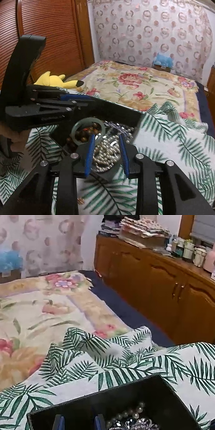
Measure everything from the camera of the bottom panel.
the black open box @ [103, 397] distance to camera	16 cm.
est. distance the spot at [190, 278] to the black open box @ [103, 397]	129 cm.
how much farther the spot at [134, 235] is than the spot at [208, 253]	29 cm.
the spot at [47, 328] z-depth	79 cm.
the spot at [134, 235] / the spot at [177, 407] distance	167 cm.
the spot at [190, 278] observed depth	125 cm.
